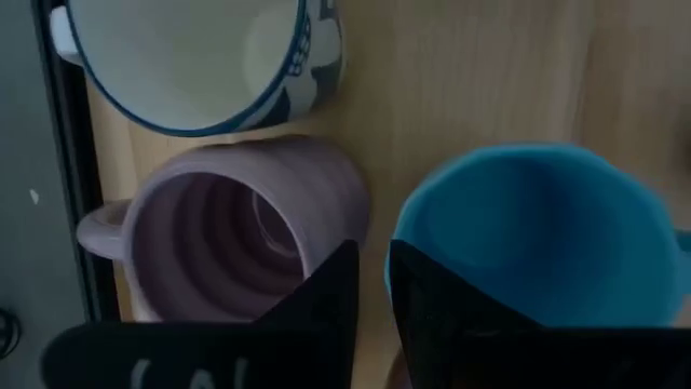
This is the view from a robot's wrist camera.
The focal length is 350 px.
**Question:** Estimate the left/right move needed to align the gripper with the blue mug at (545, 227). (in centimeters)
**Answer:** right 7

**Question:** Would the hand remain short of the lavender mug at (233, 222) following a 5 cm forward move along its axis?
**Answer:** Yes

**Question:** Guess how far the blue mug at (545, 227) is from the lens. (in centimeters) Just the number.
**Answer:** 15

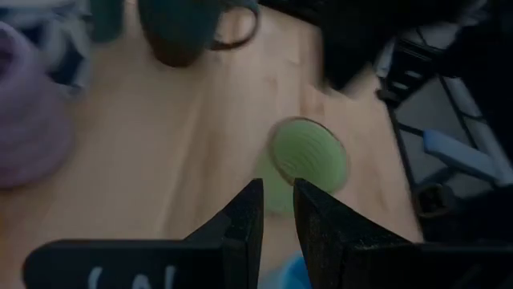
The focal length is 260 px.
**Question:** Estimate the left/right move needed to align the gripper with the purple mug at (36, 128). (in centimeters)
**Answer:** left 16

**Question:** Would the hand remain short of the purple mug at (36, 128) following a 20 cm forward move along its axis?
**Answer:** No

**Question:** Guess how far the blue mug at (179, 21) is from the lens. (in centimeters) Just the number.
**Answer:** 27

